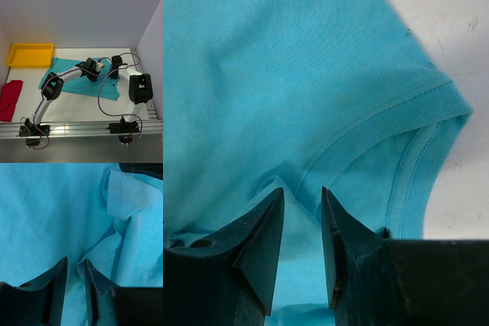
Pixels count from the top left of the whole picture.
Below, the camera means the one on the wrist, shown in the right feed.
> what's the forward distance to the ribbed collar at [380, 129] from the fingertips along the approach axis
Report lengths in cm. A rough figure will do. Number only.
3
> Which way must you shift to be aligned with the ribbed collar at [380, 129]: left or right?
right
